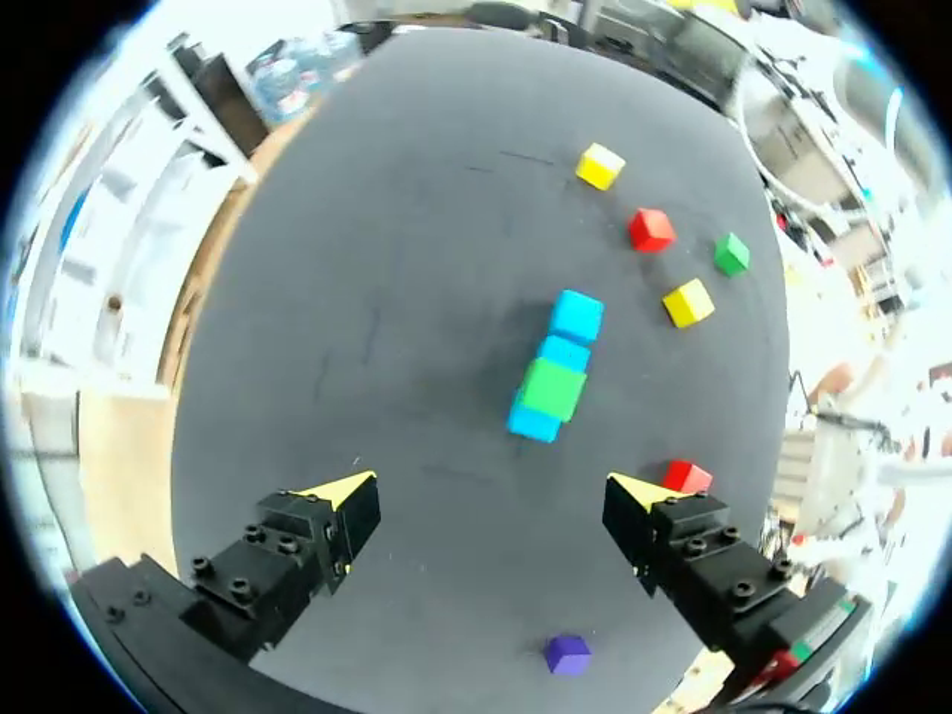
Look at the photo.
To sit at the horizontal centre of the frame, the red cube @ column 652, row 231 should move left.
The move from the red cube @ column 652, row 231 to the green cube @ column 554, row 386 in camera left/right, up/down and forward/back is 10.6 cm to the left, 13.0 cm down and 5.2 cm back.
